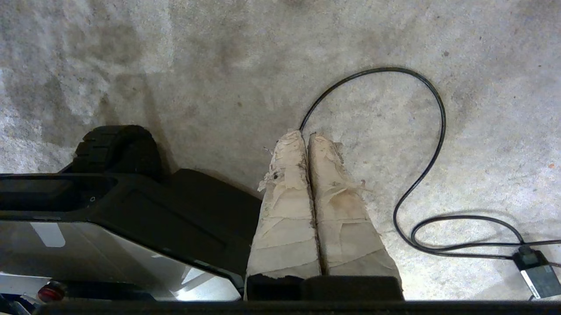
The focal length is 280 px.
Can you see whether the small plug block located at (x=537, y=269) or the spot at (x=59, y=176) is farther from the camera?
small plug block located at (x=537, y=269)
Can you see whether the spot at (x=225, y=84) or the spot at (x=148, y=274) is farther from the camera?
spot at (x=225, y=84)
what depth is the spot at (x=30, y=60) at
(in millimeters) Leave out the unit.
444
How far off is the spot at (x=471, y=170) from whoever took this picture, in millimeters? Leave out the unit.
448
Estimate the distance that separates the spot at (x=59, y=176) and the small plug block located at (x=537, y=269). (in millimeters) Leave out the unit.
772
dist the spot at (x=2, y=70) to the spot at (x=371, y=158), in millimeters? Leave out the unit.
622
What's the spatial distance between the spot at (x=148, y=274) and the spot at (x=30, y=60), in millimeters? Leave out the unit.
413
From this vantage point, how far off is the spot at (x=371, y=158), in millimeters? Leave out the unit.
457
